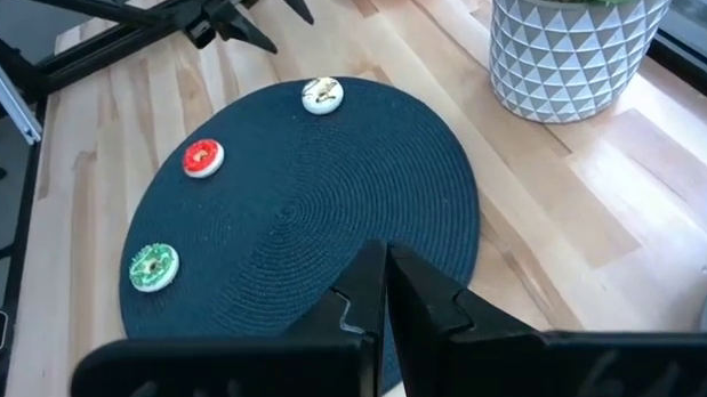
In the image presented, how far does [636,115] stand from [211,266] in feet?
1.409

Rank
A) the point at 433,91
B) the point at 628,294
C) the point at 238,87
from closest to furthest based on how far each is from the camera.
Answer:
1. the point at 628,294
2. the point at 433,91
3. the point at 238,87

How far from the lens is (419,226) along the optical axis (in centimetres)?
33.7

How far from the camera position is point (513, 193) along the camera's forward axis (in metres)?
0.333

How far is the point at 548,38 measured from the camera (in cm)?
28.2

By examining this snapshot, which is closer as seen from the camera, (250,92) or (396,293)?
(396,293)

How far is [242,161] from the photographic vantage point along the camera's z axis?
0.428 m

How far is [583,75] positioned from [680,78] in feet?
0.432

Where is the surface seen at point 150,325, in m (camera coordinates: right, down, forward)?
(-0.195, 0.122, 0.355)

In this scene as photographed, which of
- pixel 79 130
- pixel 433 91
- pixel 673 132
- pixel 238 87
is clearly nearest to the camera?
pixel 673 132

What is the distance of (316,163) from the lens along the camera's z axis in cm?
40.1

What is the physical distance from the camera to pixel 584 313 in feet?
0.897

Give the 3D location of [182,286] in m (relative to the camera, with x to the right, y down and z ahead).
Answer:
(-0.170, 0.088, 0.368)

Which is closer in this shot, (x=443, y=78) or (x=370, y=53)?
(x=443, y=78)

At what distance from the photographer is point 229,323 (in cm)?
33.7

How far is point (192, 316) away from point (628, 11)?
0.429 meters

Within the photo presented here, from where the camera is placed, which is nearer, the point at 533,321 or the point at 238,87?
the point at 533,321

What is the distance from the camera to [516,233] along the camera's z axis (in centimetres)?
31.4

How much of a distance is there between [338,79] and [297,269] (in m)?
0.240

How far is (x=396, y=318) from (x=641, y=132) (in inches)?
14.02

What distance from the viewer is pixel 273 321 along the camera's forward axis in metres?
0.328

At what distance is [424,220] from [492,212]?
60 millimetres

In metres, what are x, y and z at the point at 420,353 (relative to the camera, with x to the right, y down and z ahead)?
(0.013, 0.030, 0.071)
